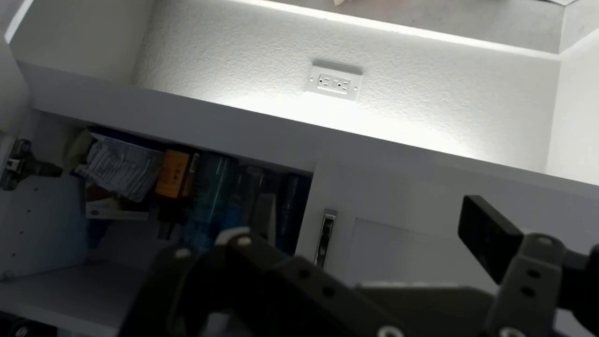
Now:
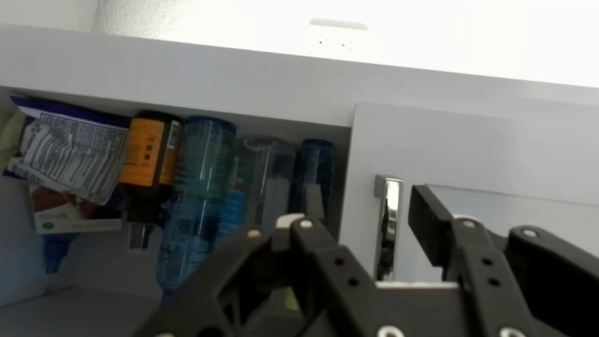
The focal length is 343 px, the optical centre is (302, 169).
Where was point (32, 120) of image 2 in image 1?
[98, 140]
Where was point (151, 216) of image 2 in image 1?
[174, 217]
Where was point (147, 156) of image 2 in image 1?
[175, 177]
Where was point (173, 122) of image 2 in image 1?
[195, 154]
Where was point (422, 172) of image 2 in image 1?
[356, 209]
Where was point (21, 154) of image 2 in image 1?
[86, 163]
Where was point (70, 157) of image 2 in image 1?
[120, 168]
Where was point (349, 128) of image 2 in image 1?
[312, 173]
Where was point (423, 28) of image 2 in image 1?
[407, 76]
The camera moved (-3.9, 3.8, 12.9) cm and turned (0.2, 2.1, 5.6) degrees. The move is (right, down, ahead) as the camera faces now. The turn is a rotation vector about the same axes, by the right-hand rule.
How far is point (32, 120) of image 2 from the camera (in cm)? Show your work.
Match in image 1: (98, 140)
Lens distortion: small
With the camera's turn undone = (98, 140) rotated by (-0.2, -2.1, -5.6) degrees = (79, 162)
Disparity in x = 79 - 32 = 47 px
Pixels from centre = 79 - 302 = -223 px
Depth = (focal length * move right - pixels from centre * move ahead) / disparity = (343 * (-3.9) - (-223) * 12.9) / 47 = (-1337.7 - (-2876.7)) / 47 = 1539 / 47 = 32.7 cm
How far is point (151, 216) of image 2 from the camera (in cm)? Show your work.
Match in image 1: (174, 217)
Lens distortion: small
With the camera's turn undone = (174, 217) rotated by (-0.2, -2.1, -5.6) degrees = (165, 232)
Disparity in y = 232 - 216 = 16 px
Pixels from centre = 232 - 169 = 63 px
Depth = (focal length * move down - pixels from centre * move ahead) / disparity = (343 * 3.8 - 63 * 12.9) / 16 = (1303.4 - 812.7) / 16 = 490.7 / 16 = 30.7 cm
